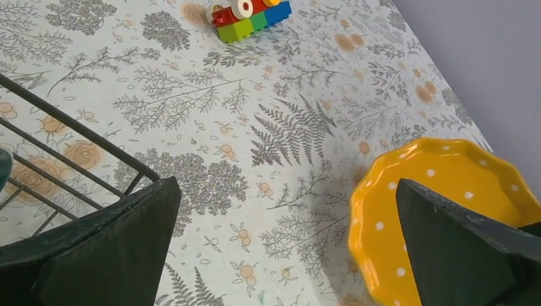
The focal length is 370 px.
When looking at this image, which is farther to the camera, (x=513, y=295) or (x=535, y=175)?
(x=535, y=175)

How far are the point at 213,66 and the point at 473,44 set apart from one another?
552mm

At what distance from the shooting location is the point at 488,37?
0.690 metres

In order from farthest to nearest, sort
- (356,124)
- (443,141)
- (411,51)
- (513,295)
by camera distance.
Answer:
(411,51), (356,124), (443,141), (513,295)

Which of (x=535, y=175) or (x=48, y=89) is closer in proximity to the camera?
(x=48, y=89)

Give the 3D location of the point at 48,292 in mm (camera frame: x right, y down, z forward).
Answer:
(-42, 27, 74)

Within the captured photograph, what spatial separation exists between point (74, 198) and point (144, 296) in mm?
238

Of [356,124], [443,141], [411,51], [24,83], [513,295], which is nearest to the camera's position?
[513,295]

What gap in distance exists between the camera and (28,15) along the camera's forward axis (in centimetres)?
37.9

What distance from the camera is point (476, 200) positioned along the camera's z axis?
0.377 meters

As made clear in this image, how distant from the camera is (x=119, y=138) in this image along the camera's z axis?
0.363 meters

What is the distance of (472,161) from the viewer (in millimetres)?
385

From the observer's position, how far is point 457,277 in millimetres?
93

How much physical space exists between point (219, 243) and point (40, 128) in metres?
0.189

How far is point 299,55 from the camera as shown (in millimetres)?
553

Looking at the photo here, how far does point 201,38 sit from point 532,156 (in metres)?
0.639

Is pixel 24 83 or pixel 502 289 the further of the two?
pixel 24 83

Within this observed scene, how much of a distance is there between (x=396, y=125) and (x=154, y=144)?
380 mm

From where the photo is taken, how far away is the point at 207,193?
0.379m

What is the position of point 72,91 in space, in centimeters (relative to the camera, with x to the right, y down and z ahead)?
(-18.9, -6.0, 36.3)

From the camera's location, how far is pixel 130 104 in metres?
0.385

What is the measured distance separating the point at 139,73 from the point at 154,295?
1.068ft

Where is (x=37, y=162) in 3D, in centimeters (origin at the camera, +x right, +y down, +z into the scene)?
(-19.4, 0.7, 32.0)
